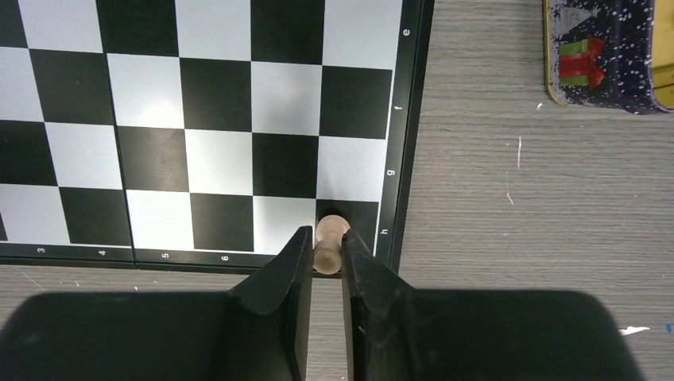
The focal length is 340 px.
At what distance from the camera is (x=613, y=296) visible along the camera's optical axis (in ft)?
0.701

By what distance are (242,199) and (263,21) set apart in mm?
82

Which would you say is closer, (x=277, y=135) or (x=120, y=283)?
(x=277, y=135)

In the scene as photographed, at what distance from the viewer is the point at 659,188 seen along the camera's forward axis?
0.628ft

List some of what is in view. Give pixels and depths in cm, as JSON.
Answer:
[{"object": "board", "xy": [407, 144], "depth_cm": 16.5}]

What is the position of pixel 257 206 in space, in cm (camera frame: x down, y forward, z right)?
(0.6, 17.4, -3.8)

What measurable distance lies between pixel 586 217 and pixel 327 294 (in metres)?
0.157

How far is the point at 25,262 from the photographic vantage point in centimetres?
18.3

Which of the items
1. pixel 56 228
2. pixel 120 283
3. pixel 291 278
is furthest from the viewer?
pixel 120 283

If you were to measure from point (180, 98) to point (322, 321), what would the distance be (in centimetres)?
15.1

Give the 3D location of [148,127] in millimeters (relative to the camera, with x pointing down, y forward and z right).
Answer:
(-32, 160, -86)

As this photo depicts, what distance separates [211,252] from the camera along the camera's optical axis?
0.182 metres

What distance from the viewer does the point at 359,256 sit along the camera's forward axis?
0.106 metres

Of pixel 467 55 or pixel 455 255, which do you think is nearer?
pixel 467 55

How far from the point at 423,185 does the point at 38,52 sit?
19.1 centimetres

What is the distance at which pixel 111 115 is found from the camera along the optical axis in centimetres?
15.8

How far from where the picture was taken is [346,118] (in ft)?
0.527

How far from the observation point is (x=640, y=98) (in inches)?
4.91
